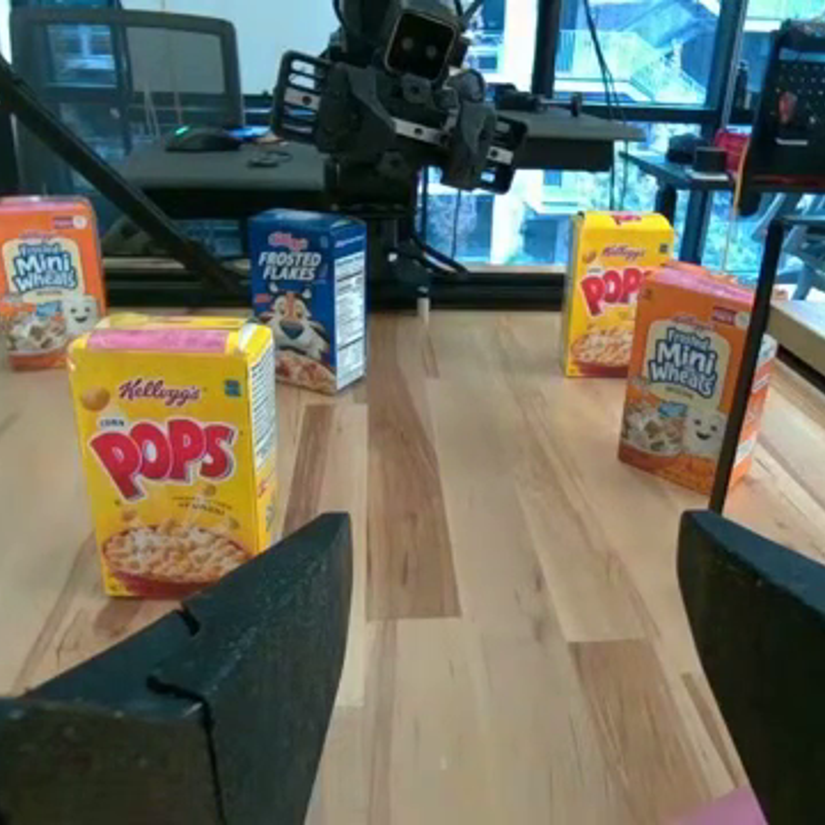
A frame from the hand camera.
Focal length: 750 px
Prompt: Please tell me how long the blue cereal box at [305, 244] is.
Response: ~12.8cm

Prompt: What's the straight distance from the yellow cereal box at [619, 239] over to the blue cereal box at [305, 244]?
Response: ~23.0cm

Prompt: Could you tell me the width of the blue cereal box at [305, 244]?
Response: ~8.1cm

